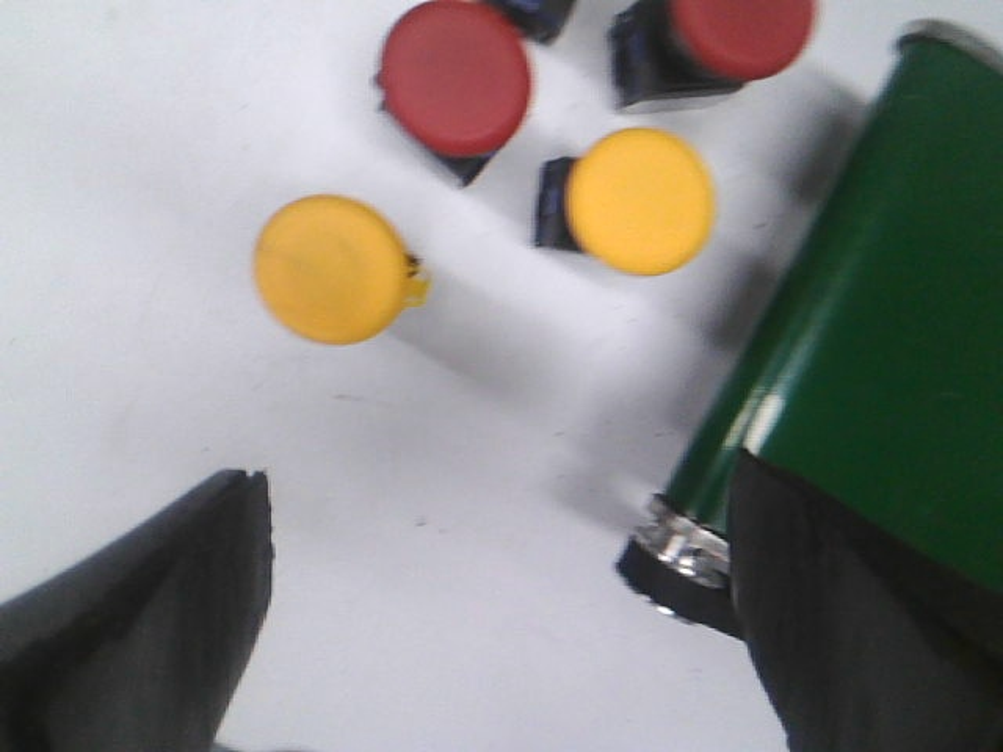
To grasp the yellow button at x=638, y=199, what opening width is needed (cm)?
3.8
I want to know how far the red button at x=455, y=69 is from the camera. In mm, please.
188
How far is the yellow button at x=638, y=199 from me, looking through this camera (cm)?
19.5
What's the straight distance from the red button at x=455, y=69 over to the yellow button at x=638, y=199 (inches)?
2.2
